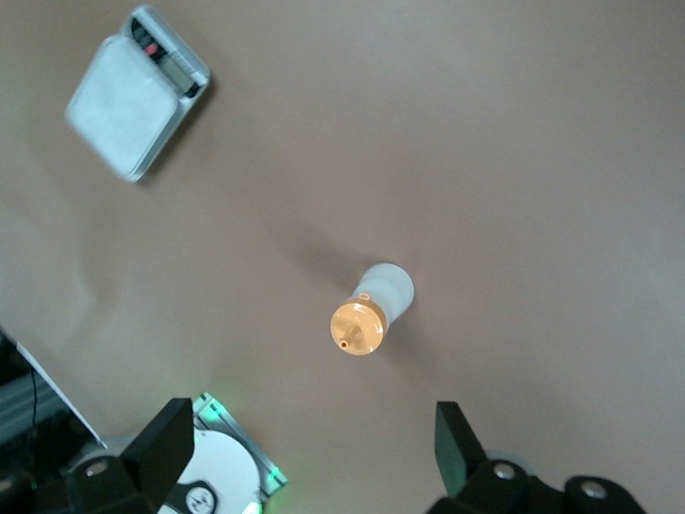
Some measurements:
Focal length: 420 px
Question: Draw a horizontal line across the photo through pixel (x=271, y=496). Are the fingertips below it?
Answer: no

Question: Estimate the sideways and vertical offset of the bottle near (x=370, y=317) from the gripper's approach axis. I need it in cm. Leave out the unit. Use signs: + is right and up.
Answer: (+3.8, -2.3)

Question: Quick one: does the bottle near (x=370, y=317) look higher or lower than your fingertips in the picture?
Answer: higher

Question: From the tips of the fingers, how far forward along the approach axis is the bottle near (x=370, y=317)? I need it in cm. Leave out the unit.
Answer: 23.2

